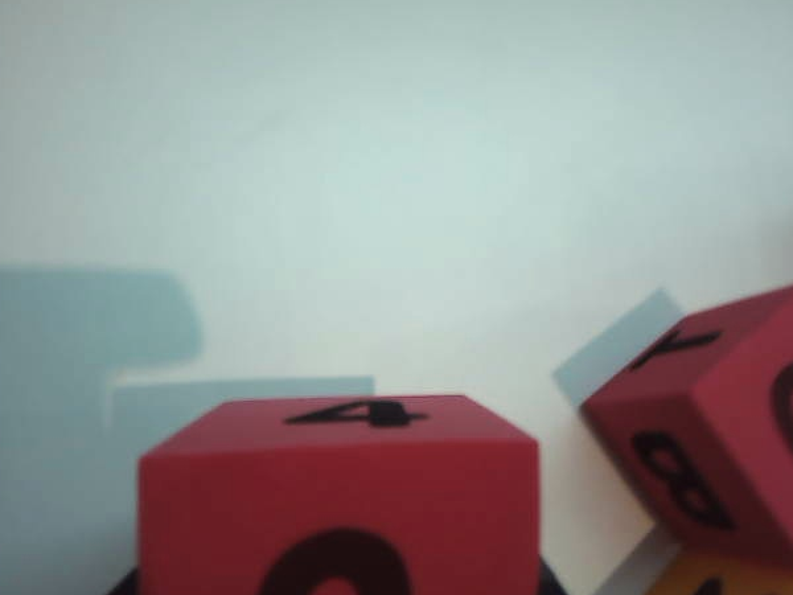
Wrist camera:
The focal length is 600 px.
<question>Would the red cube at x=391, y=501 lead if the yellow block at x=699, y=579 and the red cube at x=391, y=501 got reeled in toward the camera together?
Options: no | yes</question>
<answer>yes</answer>
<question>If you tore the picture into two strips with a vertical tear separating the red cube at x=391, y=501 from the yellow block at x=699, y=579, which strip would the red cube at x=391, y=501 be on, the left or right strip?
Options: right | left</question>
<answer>left</answer>
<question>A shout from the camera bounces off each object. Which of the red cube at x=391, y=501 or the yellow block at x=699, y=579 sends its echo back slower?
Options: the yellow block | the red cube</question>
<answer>the yellow block</answer>
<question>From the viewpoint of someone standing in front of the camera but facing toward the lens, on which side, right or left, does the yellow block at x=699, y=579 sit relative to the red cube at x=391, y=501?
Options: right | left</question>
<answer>left</answer>
